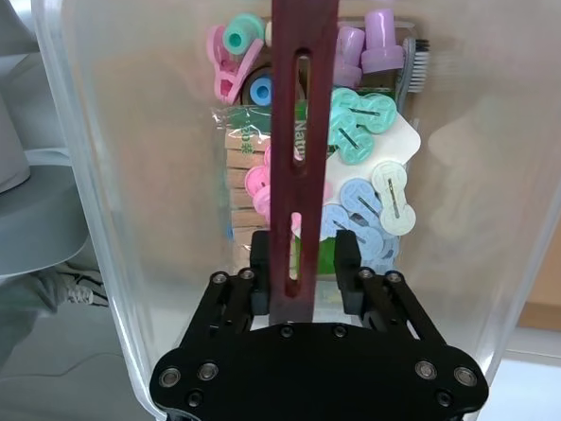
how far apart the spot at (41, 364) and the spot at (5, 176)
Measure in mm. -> 1269 millimeters
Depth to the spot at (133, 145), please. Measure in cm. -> That's 19.6 centimeters.
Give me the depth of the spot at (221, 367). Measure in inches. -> Close to 4.4 inches.
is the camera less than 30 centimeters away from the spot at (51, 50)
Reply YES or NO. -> YES
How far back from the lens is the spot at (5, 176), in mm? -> The spot at (5, 176) sits about 365 millimeters away.
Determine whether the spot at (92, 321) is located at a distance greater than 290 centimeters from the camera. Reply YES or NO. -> NO
